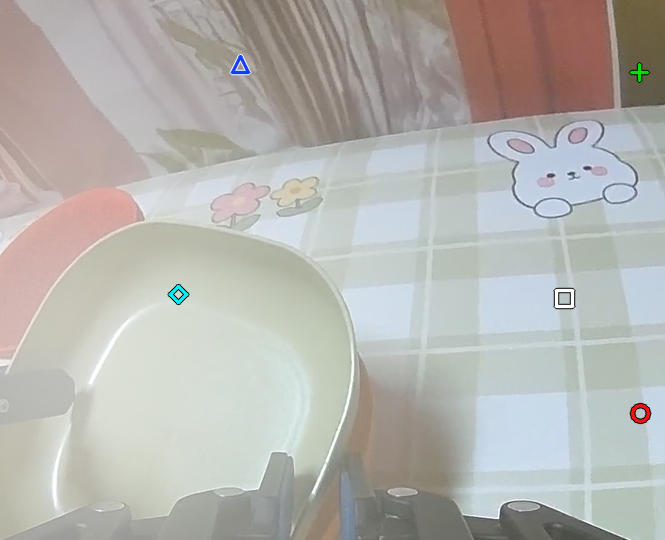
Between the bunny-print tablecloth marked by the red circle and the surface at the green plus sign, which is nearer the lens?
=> The bunny-print tablecloth marked by the red circle.
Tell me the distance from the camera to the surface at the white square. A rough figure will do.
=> 9 in.
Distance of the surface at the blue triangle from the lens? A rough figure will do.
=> 15 in.
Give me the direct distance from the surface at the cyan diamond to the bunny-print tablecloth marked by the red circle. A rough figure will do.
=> 7 in.
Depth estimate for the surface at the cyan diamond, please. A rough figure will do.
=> 8 in.
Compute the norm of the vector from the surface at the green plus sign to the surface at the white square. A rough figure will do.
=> 8 in.
